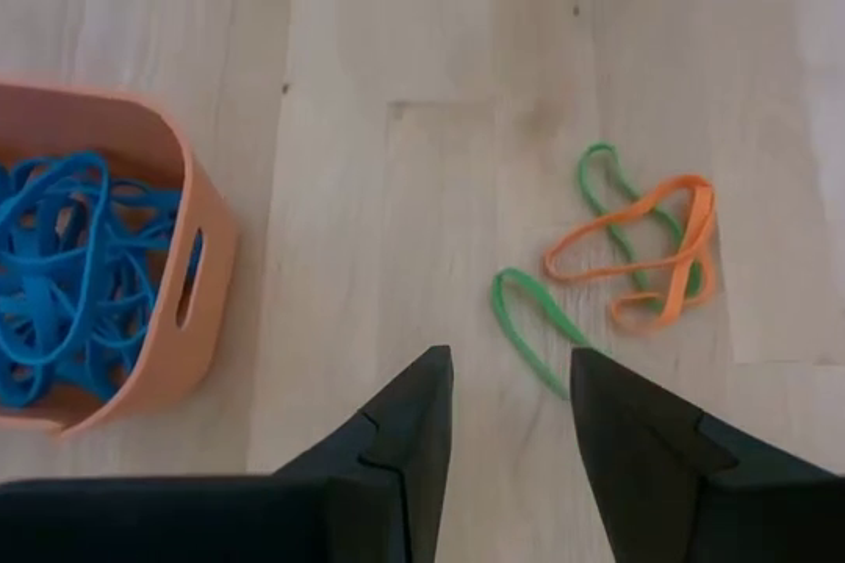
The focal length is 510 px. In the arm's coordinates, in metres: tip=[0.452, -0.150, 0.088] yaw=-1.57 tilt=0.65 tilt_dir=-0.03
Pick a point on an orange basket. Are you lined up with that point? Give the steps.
Orange basket: pixel (25, 122)
Where the gripper would land if lowered vertically: (486, 398)
Offset right in the picture ≈ -0.157 m
Offset up in the picture ≈ 0.087 m
Picture right, in the arm's axes = (cos(yaw), sin(yaw)) = (cos(-1.57), sin(-1.57)) = (0.001, -1.000)
Picture up, in the arm's axes = (-sin(yaw), cos(yaw)) = (1.000, 0.001)
Move = offset right · picture right + offset up · picture up = -0.157 · (0.001, -1.000) + 0.087 · (1.000, 0.001) = (0.087, 0.157) m
Goal = tip + move = (0.452, -0.150) + (0.087, 0.157) = (0.539, 0.007) m
Distance to move = √(0.087² + 0.157²) = 0.179 m
Lined up (within 0.02 m)? 0.179 ≥ 0.02, so no
